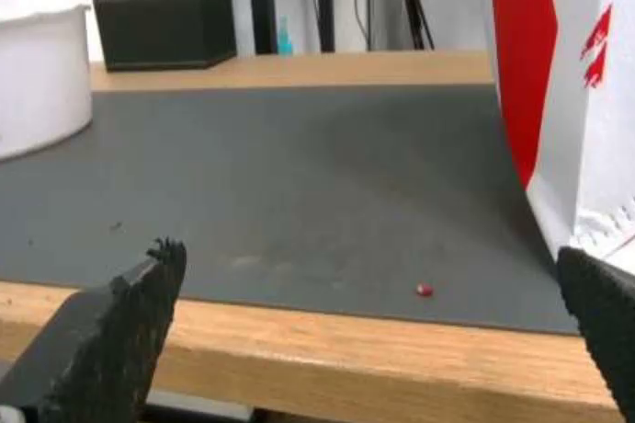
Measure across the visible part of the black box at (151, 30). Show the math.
Actual span ≈ 23.0 cm
Endpoints: (100, 35), (233, 24)
Apparent span = √((233 - 100)² + (35 - 24)²) = 133 px
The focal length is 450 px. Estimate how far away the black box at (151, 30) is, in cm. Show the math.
Depth = focal length × actual span / apparent span = 450 × 23.0 / 133 = 77.8 cm
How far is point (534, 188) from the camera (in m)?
0.25
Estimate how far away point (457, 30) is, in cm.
288.0
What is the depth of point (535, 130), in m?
0.24
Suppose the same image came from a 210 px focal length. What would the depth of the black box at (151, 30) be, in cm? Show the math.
Depth = focal length × actual span / apparent span = 210 × 23.0 / 133 = 36.3 cm
